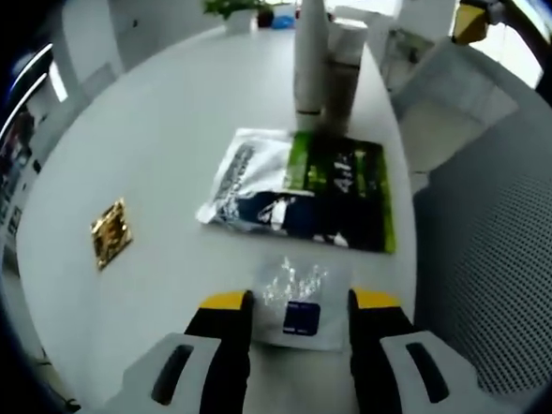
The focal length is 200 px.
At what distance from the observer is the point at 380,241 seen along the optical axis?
0.437 feet

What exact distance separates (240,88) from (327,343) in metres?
0.337

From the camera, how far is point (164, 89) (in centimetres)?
33.0

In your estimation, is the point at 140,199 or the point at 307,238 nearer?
the point at 307,238

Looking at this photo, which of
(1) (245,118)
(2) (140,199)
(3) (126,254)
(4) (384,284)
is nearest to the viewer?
(4) (384,284)

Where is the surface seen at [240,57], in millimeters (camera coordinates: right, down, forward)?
(-95, -361, 379)

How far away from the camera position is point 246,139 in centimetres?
20.1

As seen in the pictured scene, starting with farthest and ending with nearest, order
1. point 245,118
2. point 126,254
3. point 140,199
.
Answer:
point 245,118, point 140,199, point 126,254

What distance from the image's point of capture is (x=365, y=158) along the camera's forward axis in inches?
6.83

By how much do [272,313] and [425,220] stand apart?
160mm

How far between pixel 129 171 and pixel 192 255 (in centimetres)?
15.9

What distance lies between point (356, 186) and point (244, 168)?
0.101 m

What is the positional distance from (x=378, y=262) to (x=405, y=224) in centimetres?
4.4

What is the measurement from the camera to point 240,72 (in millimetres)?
315

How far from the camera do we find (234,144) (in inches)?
7.84

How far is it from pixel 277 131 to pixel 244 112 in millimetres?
64

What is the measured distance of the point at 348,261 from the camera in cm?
13.0

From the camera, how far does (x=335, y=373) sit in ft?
0.299

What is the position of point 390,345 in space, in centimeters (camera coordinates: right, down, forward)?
(3.9, 4.9, 4.9)

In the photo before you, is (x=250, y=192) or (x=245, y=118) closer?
(x=250, y=192)

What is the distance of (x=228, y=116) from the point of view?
231 millimetres

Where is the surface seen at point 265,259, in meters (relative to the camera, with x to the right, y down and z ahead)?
(-0.007, 0.037, 0.137)

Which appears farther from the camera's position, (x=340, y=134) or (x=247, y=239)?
(x=340, y=134)
